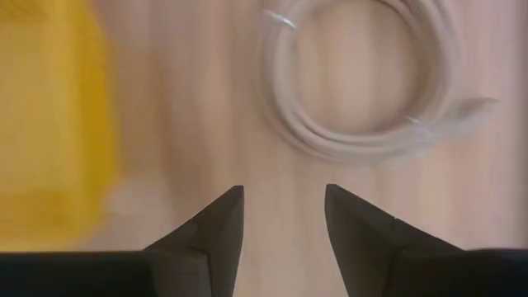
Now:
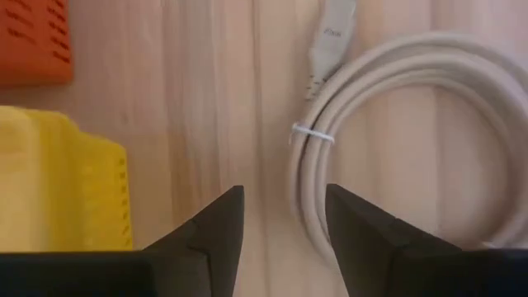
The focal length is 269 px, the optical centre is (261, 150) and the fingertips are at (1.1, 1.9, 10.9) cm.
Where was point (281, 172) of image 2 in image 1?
[255, 66]
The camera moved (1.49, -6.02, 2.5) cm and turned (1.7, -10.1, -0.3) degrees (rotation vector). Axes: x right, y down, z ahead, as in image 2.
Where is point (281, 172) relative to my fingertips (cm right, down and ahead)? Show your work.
In image 1: (255, 66)
Lens distortion: small
Corrected for the turn = (255, 66) rotated by (-1.7, 10.1, 0.3) degrees = (303, 74)
Disparity in y = 74 - 172 = -98 px
Pixels from centre = 74 - 150 = -76 px
Depth = (focal length · move down - pixels from centre · move ahead) / disparity = (269 · (-6.02) - (-76) · 2.5) / (-98) = (-1619.38 - (-190)) / (-98) = -1429.38 / (-98) = 14.6 cm
Right of the camera = (x - centre x) · depth / focal length = (281 - 261) · 14.6 / 269 = 1.1 cm
Down from the camera = (y - centre y) · depth / focal length = (172 - 150) · 14.6 / 269 = 1.2 cm
From the fingertips = (right, down, depth) - fingertips = (1.1, 1.2, 14.6) - (1.1, 1.9, 10.9) = (0.0, -0.7, 3.7) cm
Between the fingers? no
